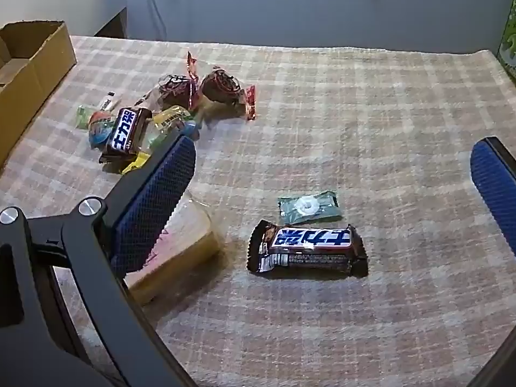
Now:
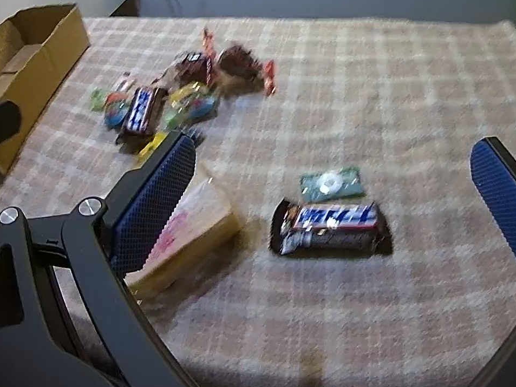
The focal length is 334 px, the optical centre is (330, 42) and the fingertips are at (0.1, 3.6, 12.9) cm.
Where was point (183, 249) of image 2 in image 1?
[164, 265]
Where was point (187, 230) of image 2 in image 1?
[169, 247]
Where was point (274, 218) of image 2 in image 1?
[252, 239]
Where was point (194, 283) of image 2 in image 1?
[175, 299]
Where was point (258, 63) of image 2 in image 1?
[239, 88]
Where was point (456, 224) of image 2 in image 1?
[431, 247]
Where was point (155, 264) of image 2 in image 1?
[138, 278]
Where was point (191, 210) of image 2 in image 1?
[173, 227]
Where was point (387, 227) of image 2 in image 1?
[363, 249]
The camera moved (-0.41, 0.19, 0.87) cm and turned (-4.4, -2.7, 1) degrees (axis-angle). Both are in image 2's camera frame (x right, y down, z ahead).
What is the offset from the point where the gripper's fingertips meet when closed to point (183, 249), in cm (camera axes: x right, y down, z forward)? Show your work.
In image 1: (164, 265)
Lens distortion: too large to triangulate
Depth by eye ≈ 16.1 cm
Right of the camera ≈ -9.0 cm
Down from the camera ≈ 12.7 cm
From the fingertips = (right, down, depth) − fingertips = (-9.0, 12.7, 16.1) − (0.1, 3.6, 12.9) = (-9.1, 9.1, 3.2) cm
Would the fingertips close on that exact spot? no
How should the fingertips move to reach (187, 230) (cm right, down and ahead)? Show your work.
In image 1: (169, 247)
Lens distortion: too large to triangulate
Depth by eye ≈ 17.1 cm
Right of the camera ≈ -8.9 cm
Down from the camera ≈ 11.8 cm
From the fingertips = (right, down, depth) − fingertips = (-8.9, 11.8, 17.1) − (0.1, 3.6, 12.9) = (-9.0, 8.2, 4.2) cm
Would the fingertips close on that exact spot? no
